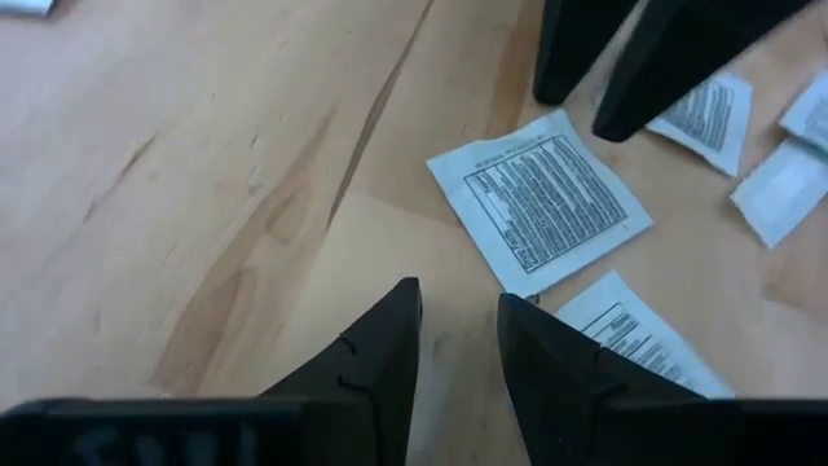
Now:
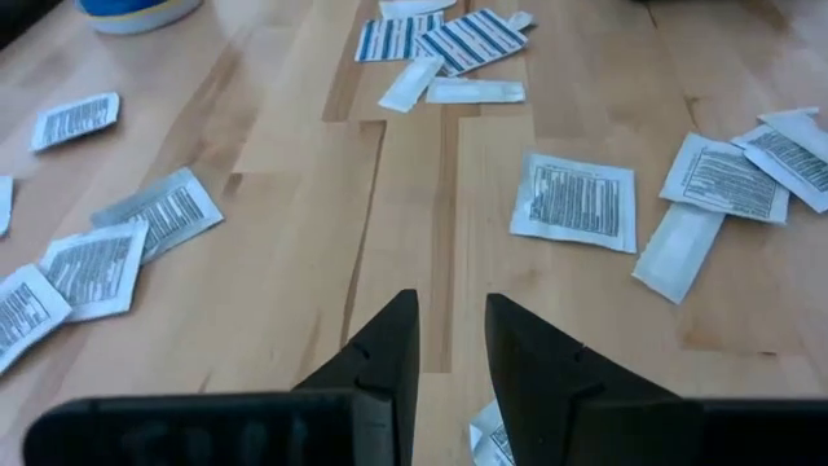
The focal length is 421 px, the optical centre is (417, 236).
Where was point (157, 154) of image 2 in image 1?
out of view
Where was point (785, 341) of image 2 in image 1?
out of view
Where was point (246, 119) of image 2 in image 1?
out of view
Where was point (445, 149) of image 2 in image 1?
out of view
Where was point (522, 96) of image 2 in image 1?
out of view
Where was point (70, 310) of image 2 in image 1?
out of view
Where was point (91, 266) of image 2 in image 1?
out of view
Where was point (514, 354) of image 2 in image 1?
on the gripper
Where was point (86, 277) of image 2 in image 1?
out of view
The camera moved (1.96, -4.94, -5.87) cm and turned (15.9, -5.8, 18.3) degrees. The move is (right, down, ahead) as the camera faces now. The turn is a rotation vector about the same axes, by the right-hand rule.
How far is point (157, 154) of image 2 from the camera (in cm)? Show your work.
In image 1: out of view, so can't triangulate
Depth ~ 25.6 cm
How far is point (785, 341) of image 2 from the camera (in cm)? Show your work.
In image 1: out of view, so can't triangulate
Depth ~ 15.5 cm
